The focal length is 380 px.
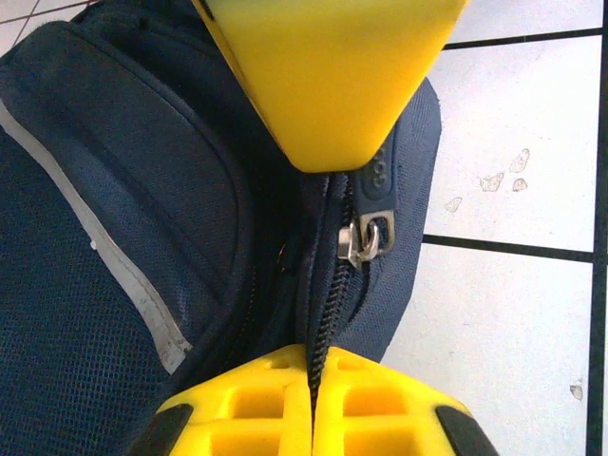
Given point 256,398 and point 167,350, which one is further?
point 167,350

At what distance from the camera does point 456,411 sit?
0.063m

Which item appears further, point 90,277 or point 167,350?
point 90,277

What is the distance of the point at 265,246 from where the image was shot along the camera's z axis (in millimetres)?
103

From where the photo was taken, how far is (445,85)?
0.177m

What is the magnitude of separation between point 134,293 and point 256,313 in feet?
0.134

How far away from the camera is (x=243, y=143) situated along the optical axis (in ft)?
0.385

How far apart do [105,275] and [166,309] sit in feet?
0.103

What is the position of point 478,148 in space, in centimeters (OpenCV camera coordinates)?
(7.5, -3.5, 16.0)

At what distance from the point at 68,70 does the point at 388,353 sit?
0.587 ft

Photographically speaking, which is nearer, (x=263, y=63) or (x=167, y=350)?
(x=263, y=63)

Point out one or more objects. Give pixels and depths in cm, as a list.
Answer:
- metal zipper slider (365, 237): 8.2 cm
- bag (123, 237): 12.1 cm

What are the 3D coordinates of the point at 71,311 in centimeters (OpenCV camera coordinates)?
(-7.6, 2.7, 12.3)

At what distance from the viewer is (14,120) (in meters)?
0.171

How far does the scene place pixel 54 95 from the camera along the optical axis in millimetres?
162

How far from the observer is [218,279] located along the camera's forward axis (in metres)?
0.101

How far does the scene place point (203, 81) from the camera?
0.134 meters
